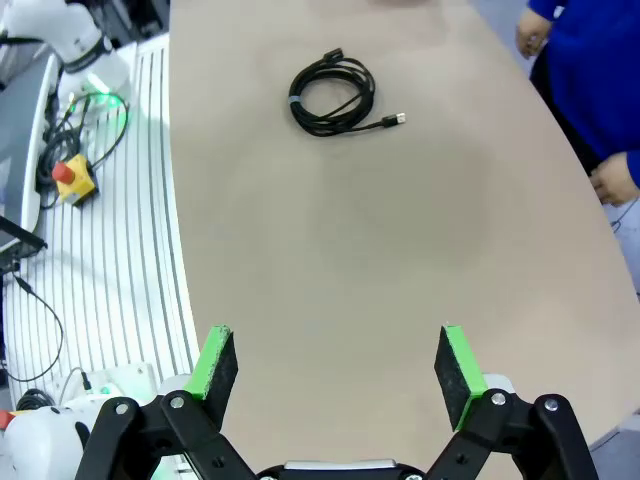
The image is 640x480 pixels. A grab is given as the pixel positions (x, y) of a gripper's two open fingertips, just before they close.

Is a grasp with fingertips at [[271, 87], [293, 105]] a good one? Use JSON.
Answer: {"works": false, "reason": "finger_hits_object"}

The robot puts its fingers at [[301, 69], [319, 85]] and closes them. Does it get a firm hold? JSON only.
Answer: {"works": true}

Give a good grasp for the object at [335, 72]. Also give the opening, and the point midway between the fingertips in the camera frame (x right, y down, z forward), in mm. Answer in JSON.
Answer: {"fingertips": [[350, 94], [381, 94]], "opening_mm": 46, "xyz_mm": [65, -229, 495]}

